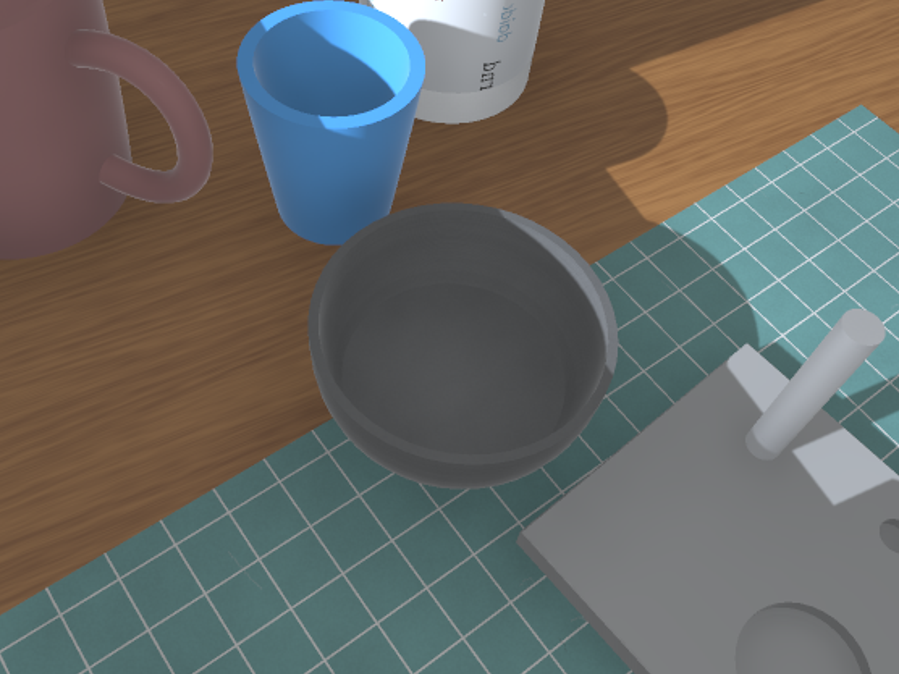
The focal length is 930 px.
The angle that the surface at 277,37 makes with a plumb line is 7°.
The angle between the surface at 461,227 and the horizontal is 87°.
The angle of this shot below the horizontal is 57°.
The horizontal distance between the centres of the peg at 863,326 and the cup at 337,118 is 16.0 cm.
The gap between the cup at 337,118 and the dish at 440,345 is 1.6 cm.
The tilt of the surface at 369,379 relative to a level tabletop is 0°.
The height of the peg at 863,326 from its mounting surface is 6.3 cm.
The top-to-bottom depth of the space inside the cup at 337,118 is 5.8 cm.
